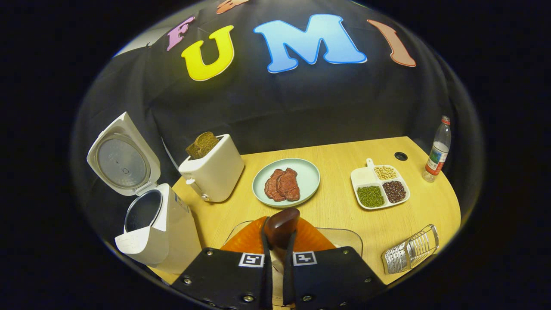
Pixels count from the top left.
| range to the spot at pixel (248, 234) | 3.9 in |
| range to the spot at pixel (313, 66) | 13.2 in |
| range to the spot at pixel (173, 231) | 7.1 in |
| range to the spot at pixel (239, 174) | 20.0 in |
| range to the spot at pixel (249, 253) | 2.6 in |
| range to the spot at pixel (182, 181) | 23.7 in |
